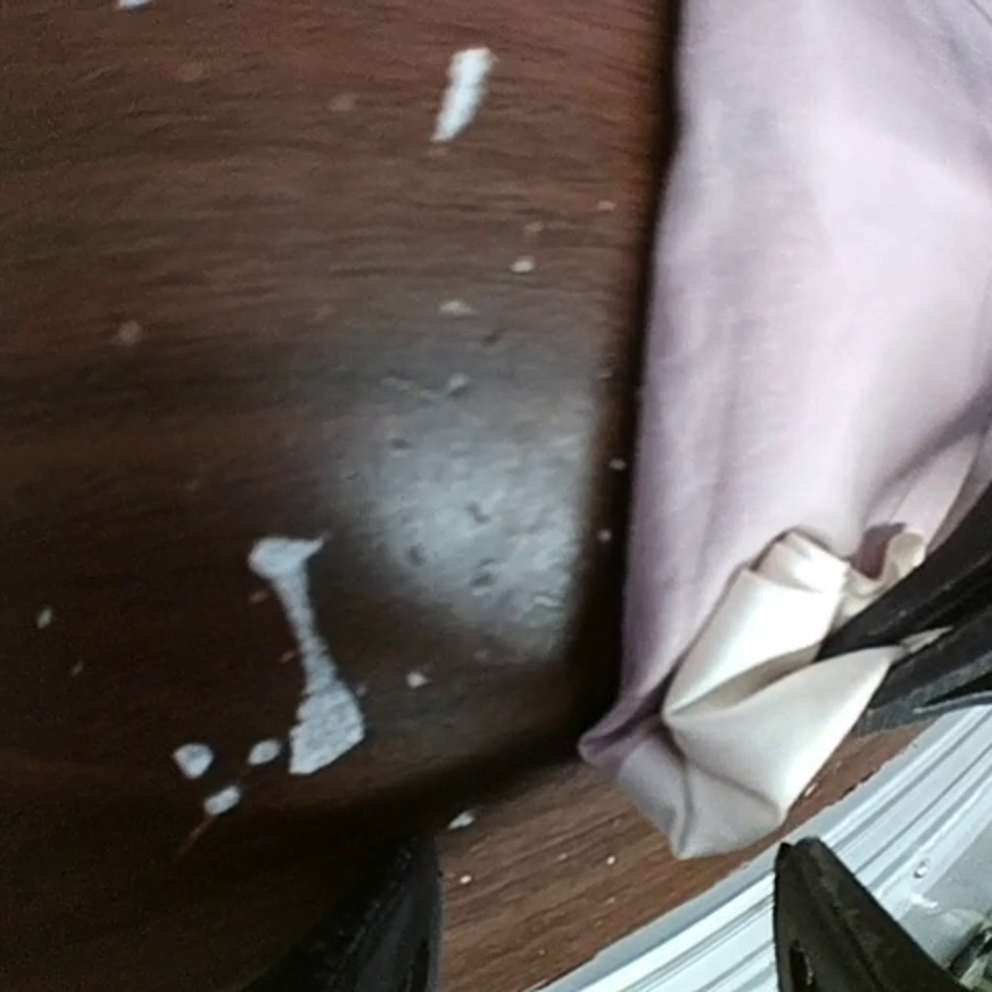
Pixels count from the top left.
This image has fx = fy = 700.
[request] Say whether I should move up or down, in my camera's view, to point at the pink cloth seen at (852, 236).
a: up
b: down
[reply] a: up
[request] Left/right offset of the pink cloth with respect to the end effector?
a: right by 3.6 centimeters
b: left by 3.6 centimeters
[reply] a: right by 3.6 centimeters
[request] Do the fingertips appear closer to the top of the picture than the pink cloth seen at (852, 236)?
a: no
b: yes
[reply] a: no
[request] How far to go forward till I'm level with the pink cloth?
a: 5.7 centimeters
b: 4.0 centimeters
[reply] b: 4.0 centimeters
